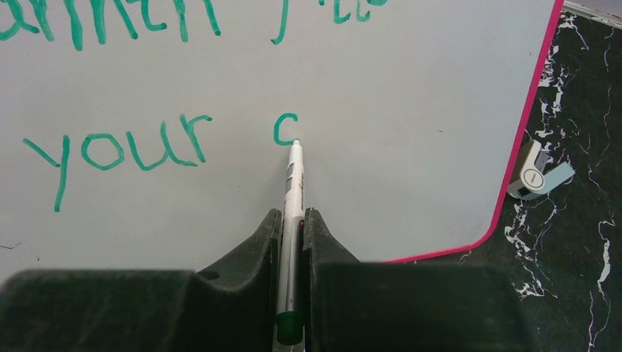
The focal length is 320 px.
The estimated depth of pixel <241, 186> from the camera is 217 millimeters.
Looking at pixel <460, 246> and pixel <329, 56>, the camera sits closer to pixel <329, 56>.
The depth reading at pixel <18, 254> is 214 millimeters.
